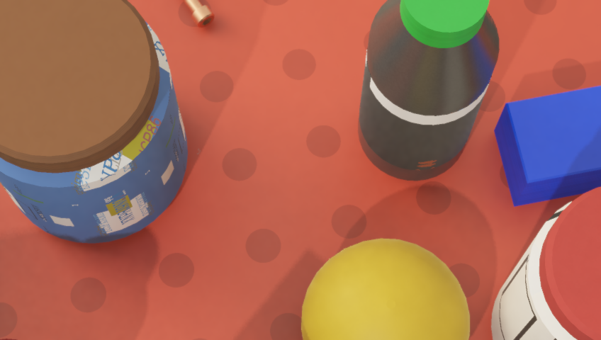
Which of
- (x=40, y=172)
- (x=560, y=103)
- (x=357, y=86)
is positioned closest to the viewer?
(x=40, y=172)

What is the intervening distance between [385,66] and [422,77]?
0.016m

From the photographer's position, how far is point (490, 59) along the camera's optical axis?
0.455 metres

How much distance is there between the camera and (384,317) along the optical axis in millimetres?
457

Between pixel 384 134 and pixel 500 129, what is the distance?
0.063 m

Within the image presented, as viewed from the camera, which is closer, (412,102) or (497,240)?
(412,102)

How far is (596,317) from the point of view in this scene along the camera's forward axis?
0.409 metres

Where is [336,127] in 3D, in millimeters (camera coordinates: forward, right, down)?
(552, 16, -19)

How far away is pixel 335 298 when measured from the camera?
1.529ft

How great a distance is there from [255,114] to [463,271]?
0.379 feet

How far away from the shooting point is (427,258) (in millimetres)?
477

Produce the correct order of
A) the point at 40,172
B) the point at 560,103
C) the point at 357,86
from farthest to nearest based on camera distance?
the point at 357,86 → the point at 560,103 → the point at 40,172

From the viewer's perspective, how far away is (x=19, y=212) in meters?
0.539

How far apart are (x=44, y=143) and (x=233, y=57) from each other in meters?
0.144

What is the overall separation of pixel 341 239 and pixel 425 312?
3.30 inches

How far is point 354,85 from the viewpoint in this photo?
0.558 m

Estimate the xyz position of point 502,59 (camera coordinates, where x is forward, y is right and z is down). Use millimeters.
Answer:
(563, 92, -51)

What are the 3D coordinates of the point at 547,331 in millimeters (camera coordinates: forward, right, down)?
(430, 86, 56)

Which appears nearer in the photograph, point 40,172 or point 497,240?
point 40,172

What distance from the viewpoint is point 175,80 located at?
55.9 centimetres

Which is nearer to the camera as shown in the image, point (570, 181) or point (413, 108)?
point (413, 108)

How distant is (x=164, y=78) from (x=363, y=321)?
0.118 m

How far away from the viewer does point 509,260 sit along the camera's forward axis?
0.532 m
